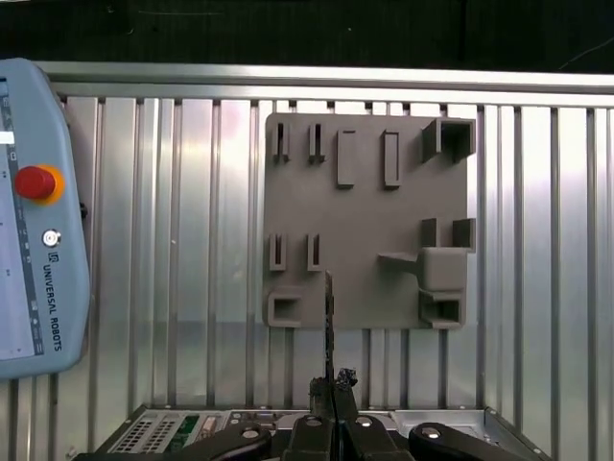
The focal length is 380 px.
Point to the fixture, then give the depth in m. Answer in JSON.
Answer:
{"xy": [366, 222], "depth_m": 0.386}

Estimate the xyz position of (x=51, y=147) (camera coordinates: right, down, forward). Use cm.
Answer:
(-23.5, -8.1, 34.8)

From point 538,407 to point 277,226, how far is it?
1.079ft

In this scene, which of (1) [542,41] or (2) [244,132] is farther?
(1) [542,41]

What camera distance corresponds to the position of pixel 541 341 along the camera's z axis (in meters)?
0.392

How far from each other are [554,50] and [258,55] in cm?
97.8

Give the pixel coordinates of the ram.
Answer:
(329, 322)

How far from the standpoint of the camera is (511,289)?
0.393 m

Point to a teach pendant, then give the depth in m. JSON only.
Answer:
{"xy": [39, 211], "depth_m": 0.347}

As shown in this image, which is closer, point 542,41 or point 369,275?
point 369,275

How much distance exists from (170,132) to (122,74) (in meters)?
0.078

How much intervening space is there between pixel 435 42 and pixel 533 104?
0.976 m

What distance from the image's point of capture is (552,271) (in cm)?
39.4

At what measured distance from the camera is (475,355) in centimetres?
39.1

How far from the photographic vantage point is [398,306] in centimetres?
38.6

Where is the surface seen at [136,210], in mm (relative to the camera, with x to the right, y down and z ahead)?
(-173, -25, 389)

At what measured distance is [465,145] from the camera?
36.5 centimetres

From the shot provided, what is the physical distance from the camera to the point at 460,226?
37.1 centimetres

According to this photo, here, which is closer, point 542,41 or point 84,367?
point 84,367

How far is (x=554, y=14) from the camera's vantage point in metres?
1.256
